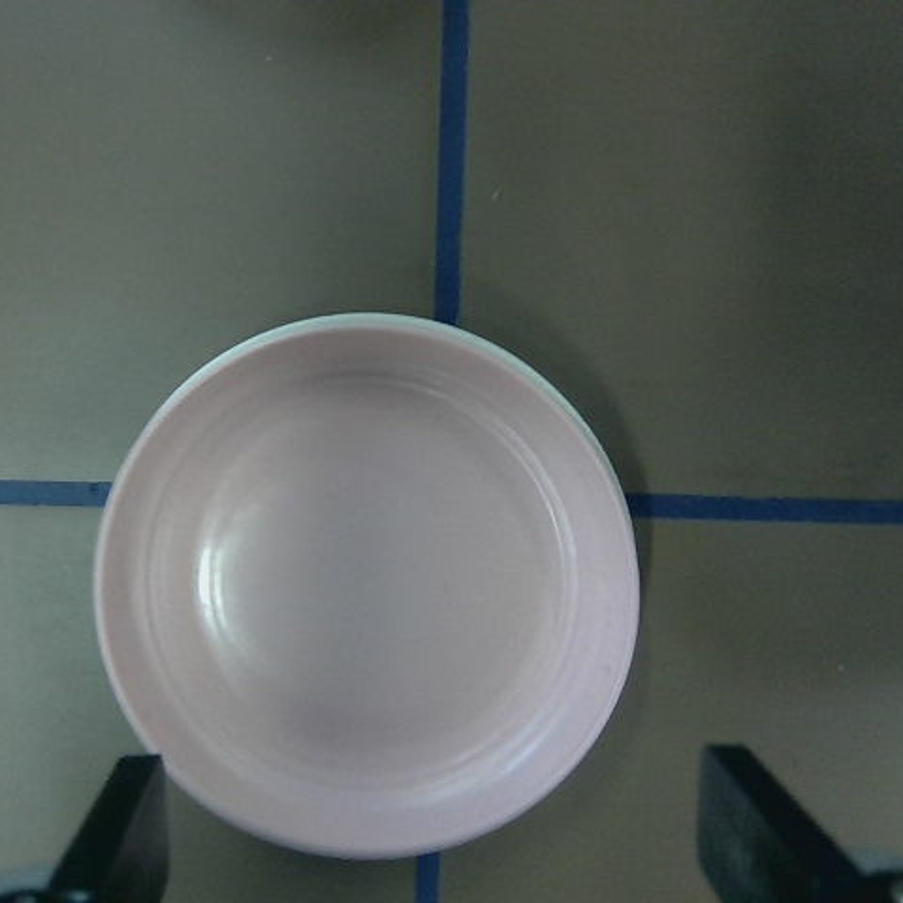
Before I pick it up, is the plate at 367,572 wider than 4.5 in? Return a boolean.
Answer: true
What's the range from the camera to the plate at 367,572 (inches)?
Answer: 14.5 in
